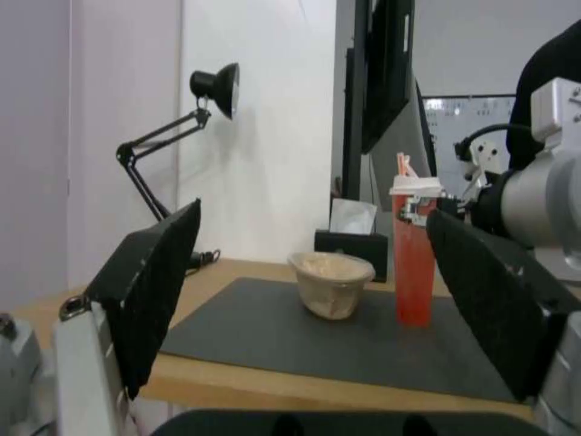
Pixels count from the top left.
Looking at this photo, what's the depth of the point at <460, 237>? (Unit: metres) 0.102 m
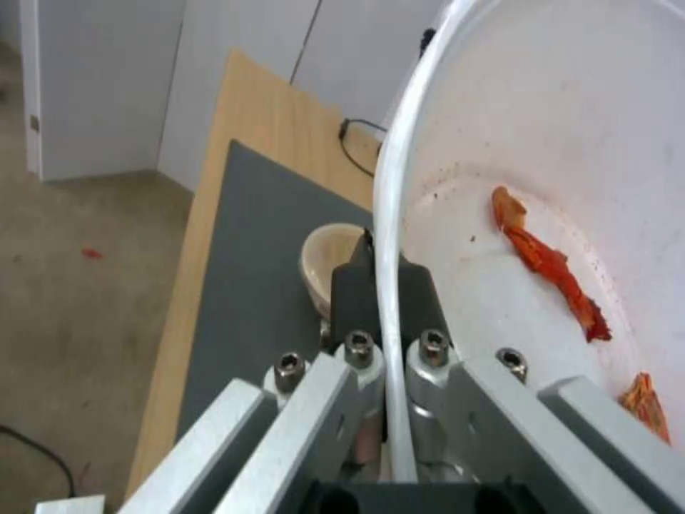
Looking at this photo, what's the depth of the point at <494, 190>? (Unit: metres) 0.203 m
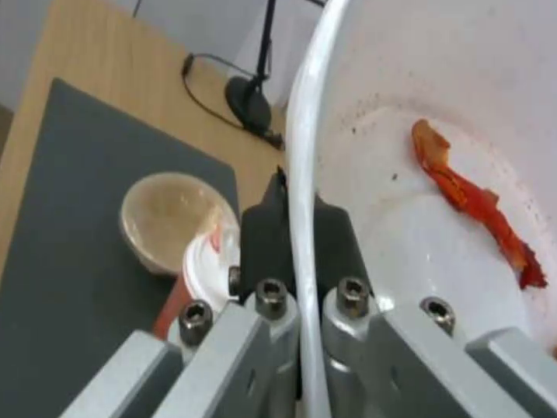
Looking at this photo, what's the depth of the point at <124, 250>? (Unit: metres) 0.598 m
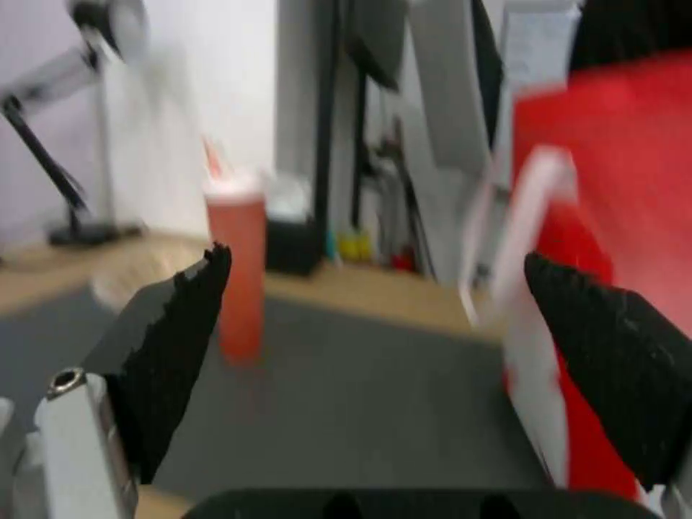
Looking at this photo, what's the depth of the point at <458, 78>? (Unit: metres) 1.681 m
